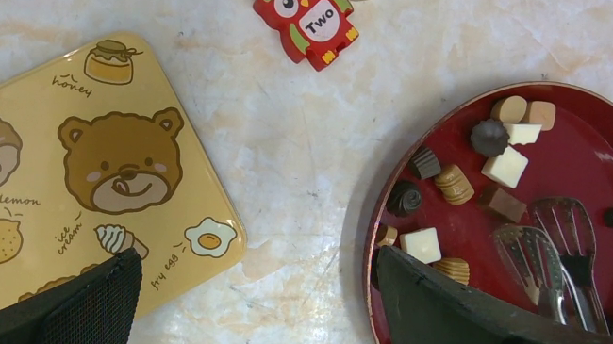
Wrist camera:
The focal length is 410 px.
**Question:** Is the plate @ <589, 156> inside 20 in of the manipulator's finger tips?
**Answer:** Yes

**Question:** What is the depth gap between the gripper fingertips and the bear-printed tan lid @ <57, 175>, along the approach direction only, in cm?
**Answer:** 10.9 cm ahead.

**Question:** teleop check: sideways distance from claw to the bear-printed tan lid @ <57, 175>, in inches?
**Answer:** Approximately 5.4 in left.

